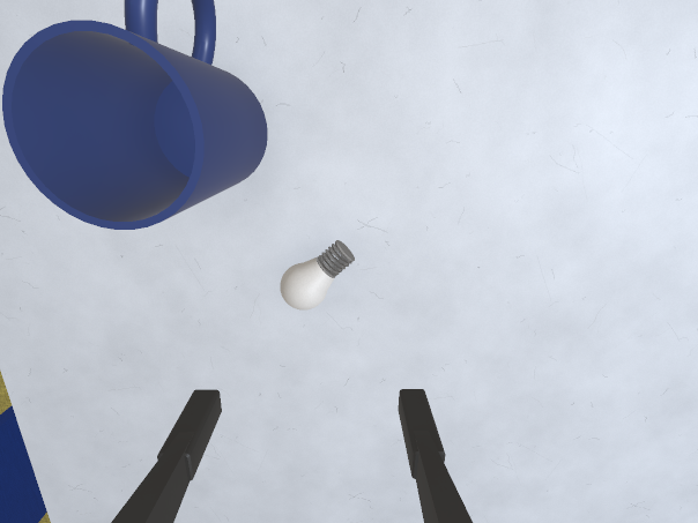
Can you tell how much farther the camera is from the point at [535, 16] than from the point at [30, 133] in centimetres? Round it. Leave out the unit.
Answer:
7
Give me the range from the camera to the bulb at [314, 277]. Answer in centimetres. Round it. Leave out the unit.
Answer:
23
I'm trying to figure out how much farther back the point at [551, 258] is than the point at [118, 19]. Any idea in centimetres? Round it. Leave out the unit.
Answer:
4
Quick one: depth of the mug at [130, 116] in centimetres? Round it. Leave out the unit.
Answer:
19
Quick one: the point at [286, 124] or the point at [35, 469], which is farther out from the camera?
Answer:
point at [35, 469]
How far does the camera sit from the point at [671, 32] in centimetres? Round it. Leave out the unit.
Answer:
20
